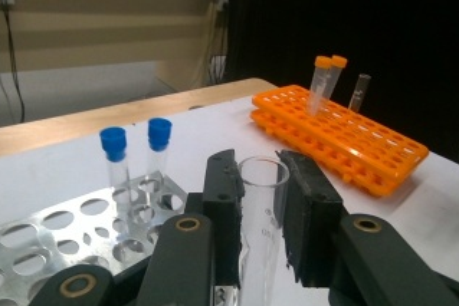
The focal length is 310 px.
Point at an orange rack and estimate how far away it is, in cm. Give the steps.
Pixel: (361, 151)
Opposite edges: (253, 98), (407, 175)
Size in the image = √((407 - 253)² + (175 - 98)²) = 172 px
True size ≈ 23.9 cm
Distance = focal length · true size / size in the image = 310 · 23.9 / 172 = 43.1 cm
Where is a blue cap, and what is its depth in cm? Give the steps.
Pixel: (112, 134)
Opposite edges: (111, 127), (116, 161)
Size in the image = √((116 - 111)² + (161 - 127)²) = 34 px
True size ≈ 2.2 cm
Distance = focal length · true size / size in the image = 310 · 2.2 / 34 = 20.1 cm
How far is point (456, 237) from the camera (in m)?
0.37
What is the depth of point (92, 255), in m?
0.18
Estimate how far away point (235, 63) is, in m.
1.53
